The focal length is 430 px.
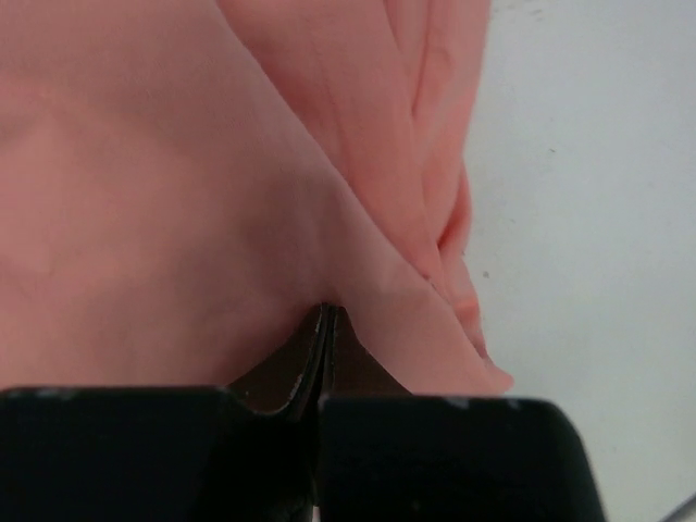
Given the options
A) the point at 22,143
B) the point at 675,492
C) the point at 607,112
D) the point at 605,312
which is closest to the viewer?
the point at 22,143

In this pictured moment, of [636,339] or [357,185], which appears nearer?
[357,185]

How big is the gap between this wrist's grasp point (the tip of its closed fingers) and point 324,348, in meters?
0.047

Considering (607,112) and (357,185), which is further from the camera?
(607,112)

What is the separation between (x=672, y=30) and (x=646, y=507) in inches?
12.68

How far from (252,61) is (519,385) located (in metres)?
0.206

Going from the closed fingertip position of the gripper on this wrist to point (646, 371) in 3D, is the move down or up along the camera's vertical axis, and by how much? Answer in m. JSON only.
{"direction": "down", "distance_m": 0.051}

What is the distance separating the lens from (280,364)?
0.298ft

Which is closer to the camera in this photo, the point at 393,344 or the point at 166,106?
the point at 166,106

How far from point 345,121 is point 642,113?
0.551 ft

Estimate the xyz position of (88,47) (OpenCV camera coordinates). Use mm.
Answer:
(-65, -55, 106)

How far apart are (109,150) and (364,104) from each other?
0.075 meters

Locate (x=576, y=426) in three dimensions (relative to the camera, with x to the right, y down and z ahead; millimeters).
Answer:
(142, 100, 259)

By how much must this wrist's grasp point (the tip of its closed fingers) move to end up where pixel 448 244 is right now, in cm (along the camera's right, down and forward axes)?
(4.6, -2.5, 1.6)

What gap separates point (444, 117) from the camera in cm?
14.8

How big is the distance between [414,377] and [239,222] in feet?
0.274

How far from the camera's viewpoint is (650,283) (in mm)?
246

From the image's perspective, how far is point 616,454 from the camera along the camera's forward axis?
0.282 meters

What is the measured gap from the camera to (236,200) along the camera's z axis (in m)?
0.124

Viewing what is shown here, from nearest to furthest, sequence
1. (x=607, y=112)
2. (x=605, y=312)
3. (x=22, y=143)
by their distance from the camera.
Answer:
1. (x=22, y=143)
2. (x=607, y=112)
3. (x=605, y=312)

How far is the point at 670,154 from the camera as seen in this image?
223 millimetres

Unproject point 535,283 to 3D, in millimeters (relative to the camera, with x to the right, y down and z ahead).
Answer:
(96, 10, 215)

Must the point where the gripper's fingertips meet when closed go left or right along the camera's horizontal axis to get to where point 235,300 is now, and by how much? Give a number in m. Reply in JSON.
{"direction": "left", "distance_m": 0.029}

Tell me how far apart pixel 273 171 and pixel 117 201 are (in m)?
0.044

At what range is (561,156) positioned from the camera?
19.9cm

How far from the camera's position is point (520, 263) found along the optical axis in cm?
20.8

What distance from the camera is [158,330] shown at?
130 mm
